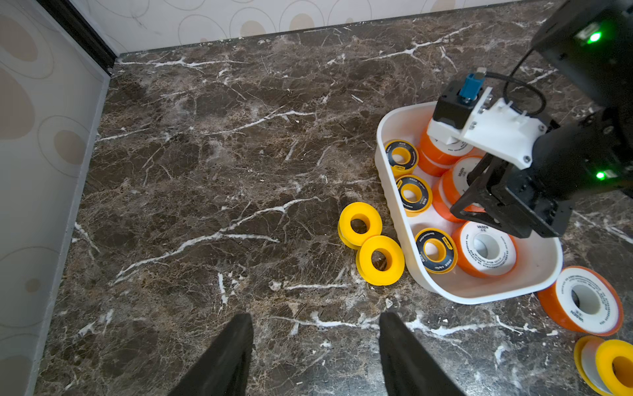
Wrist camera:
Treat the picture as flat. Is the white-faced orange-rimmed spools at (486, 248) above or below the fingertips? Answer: The white-faced orange-rimmed spools at (486, 248) appears above the fingertips in the picture.
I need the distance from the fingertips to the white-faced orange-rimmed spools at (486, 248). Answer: I estimate 30.1 centimetres.
